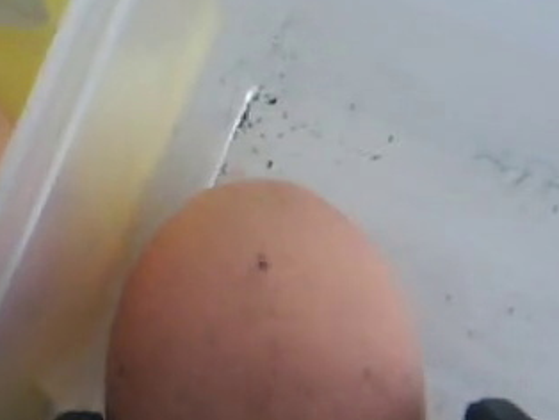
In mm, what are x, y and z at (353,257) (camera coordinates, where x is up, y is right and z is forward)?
(-6, 9, 107)

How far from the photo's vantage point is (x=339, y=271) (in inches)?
4.15

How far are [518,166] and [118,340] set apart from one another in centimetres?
7.1

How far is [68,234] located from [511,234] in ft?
0.242

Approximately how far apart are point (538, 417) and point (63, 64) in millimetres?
93

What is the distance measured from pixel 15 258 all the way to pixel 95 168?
0.054ft

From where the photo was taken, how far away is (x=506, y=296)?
14.2 cm

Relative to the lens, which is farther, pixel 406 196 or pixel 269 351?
pixel 406 196

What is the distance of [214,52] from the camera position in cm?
13.3

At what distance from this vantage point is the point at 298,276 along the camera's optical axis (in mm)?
104

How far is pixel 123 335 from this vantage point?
0.359ft

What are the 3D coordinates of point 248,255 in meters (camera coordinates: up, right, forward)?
(-0.005, -0.004, 0.106)

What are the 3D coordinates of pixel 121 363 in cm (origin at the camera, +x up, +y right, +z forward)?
(-1.9, -1.9, 10.8)

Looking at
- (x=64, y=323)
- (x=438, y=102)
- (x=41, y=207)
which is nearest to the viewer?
(x=41, y=207)

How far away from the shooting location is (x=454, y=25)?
9.9cm

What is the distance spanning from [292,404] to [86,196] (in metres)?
0.034

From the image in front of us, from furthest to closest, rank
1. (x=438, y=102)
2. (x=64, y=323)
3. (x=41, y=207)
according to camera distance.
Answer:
(x=438, y=102)
(x=64, y=323)
(x=41, y=207)

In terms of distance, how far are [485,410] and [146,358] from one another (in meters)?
0.043

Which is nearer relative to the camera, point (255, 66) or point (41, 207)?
point (41, 207)

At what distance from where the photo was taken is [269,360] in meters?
0.099

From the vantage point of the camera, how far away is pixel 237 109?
0.147 m

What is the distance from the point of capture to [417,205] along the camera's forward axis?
14.4 centimetres
